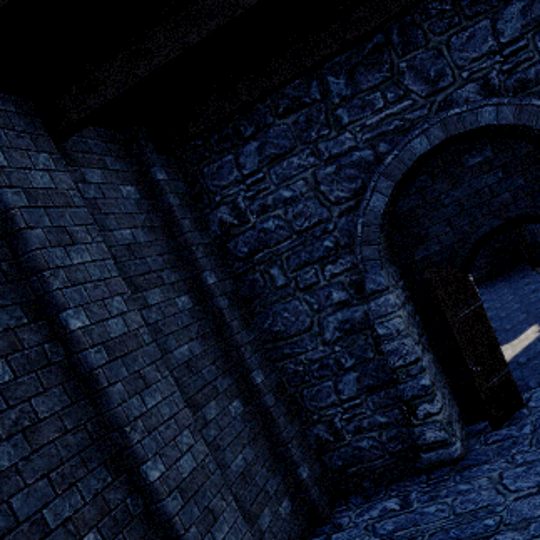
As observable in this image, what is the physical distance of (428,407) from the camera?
274 inches

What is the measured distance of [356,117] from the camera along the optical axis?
711cm

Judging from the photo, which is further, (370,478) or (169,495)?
(370,478)

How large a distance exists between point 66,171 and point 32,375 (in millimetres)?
2204

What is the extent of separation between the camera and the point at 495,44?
21.3ft

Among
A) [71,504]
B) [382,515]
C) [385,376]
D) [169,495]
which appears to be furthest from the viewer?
[385,376]

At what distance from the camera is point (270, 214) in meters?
7.64

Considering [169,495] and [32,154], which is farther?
[32,154]

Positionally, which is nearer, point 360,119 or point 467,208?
point 360,119

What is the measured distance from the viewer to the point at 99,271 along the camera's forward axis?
17.7 feet

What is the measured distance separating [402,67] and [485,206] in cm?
242

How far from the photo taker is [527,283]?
16913 millimetres

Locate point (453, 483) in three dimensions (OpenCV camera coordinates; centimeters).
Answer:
(246, 285, 663)

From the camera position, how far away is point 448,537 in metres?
5.54

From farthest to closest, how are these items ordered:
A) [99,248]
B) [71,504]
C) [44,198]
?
[99,248] → [44,198] → [71,504]

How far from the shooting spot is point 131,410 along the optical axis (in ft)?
15.9

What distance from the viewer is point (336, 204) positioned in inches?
288

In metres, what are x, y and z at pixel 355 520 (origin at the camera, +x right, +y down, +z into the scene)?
(1.18, 3.46, 6.92)

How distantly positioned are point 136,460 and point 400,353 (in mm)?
3784

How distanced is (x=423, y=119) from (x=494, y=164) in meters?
1.68

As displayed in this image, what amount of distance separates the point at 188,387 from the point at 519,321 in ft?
32.4

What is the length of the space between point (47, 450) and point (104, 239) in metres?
2.53

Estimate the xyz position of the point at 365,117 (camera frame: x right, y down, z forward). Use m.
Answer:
(1.26, -1.92, 7.07)
